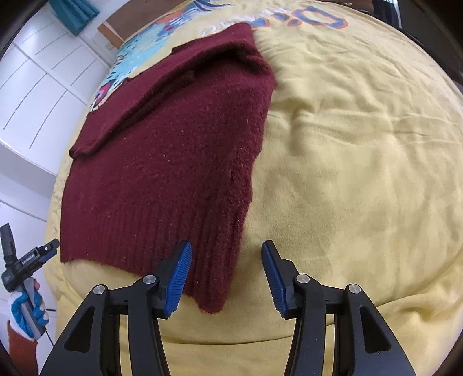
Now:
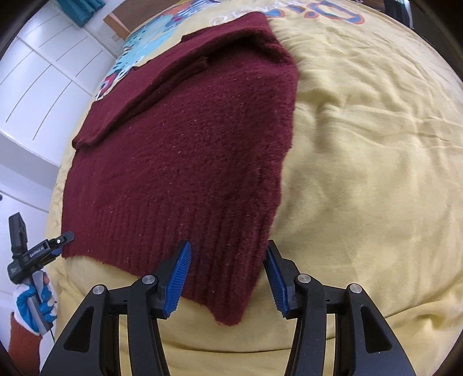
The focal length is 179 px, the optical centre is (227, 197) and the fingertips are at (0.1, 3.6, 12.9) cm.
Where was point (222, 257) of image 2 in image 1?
[204, 250]
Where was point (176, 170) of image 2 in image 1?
[166, 177]
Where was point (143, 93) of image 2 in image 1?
[136, 105]
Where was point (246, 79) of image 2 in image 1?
[227, 92]
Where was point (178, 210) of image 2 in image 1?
[168, 211]
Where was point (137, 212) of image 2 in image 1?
[132, 215]
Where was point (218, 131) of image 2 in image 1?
[202, 141]
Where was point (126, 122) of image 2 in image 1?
[120, 133]
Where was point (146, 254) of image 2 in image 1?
[140, 253]
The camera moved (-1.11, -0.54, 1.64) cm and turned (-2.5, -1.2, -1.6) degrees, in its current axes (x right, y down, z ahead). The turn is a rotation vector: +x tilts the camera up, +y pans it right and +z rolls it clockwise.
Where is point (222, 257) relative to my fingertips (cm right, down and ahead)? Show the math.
Same point in image 1: (204, 250)
Lens distortion: small
Without the rotation = (204, 250) rotated by (2.5, 1.2, 1.6) degrees = (207, 241)
Disparity in y = 241 - 257 = -16 px
Pixels from centre = 241 - 197 = 44 px
Depth = (focal length * move down - pixels from centre * move ahead) / disparity = (179 * (-0.54) - 44 * 1.64) / (-16) = (-96.66 - 72.16) / (-16) = -168.82 / (-16) = 10.6 cm
Right of the camera = (x - centre x) * depth / focal length = (222 - 227) * 10.6 / 179 = -0.3 cm
Down from the camera = (y - centre y) * depth / focal length = (257 - 197) * 10.6 / 179 = 3.6 cm
Offset = (right, down, depth) - fingertips = (-0.3, 3.6, 10.6) - (0.1, 3.6, 12.9) = (-0.4, 0.0, -2.3) cm
Is that point where the fingertips would close? yes
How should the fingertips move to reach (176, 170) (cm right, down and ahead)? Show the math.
Same point in image 1: (166, 177)
Lens distortion: small
Without the rotation = (166, 177) rotated by (2.5, 1.2, 1.6) degrees = (170, 168)
Disparity in x = 170 - 176 = -6 px, too small to triangulate
Depth by eye ≈ 14.7 cm
Right of the camera ≈ -4.4 cm
Down from the camera ≈ -2.3 cm
Offset = (right, down, depth) - fingertips = (-4.4, -2.3, 14.7) - (0.1, 3.6, 12.9) = (-4.5, -5.9, 1.8) cm
Is that point where the fingertips would close? no
